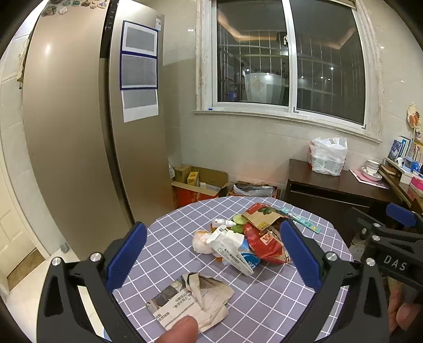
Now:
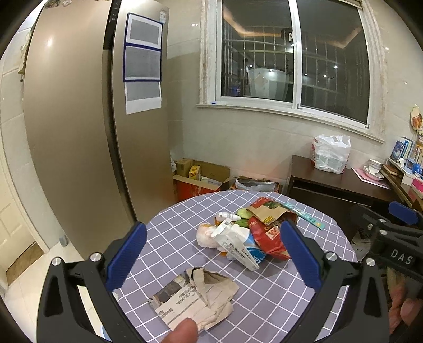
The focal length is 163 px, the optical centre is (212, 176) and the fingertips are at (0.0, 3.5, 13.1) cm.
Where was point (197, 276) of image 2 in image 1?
[192, 281]
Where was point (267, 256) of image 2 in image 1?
[262, 261]
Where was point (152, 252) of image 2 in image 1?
[150, 258]
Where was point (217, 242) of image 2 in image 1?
[212, 248]
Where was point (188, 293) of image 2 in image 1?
[184, 298]
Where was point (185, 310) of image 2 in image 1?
[182, 314]
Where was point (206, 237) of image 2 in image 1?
[201, 243]
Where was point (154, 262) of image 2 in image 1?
[152, 267]
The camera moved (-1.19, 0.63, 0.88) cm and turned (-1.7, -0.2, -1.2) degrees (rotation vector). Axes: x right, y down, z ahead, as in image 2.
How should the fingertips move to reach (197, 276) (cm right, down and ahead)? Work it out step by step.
Match in image 1: (192, 281)
Lens distortion: too large to triangulate
Depth by eye ≈ 24.1 cm
Right of the camera ≈ -2.7 cm
Down from the camera ≈ 17.3 cm
Offset = (right, down, depth) - fingertips = (-2.7, 17.3, 24.1) - (0.0, 3.5, 13.1) = (-2.7, 13.8, 11.0) cm
Between the fingers? no
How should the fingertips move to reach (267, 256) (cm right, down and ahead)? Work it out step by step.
Match in image 1: (262, 261)
Lens distortion: too large to triangulate
Depth by eye ≈ 31.5 cm
Right of the camera ≈ 12.1 cm
Down from the camera ≈ 17.7 cm
Offset = (right, down, depth) - fingertips = (12.1, 17.7, 31.5) - (0.0, 3.5, 13.1) = (12.1, 14.2, 18.4) cm
Between the fingers? no
